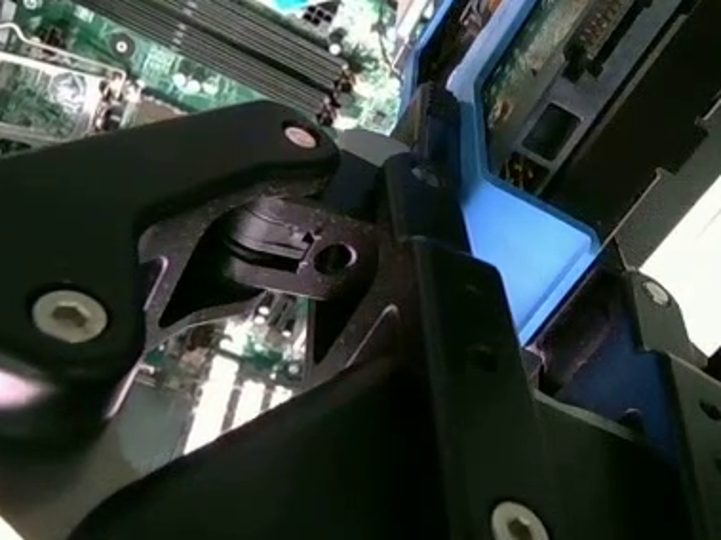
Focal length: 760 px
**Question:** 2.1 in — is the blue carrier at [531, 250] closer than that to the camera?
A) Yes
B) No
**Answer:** B) No

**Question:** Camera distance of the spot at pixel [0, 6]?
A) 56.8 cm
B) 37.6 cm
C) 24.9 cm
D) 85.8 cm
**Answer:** B) 37.6 cm

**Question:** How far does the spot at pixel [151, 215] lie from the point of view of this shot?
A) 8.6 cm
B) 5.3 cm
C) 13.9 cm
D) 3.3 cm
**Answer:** A) 8.6 cm

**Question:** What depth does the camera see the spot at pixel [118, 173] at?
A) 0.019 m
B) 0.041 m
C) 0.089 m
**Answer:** C) 0.089 m

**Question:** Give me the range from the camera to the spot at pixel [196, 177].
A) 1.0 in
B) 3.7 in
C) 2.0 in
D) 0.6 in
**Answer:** B) 3.7 in

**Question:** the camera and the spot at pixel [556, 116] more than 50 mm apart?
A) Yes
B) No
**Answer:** A) Yes

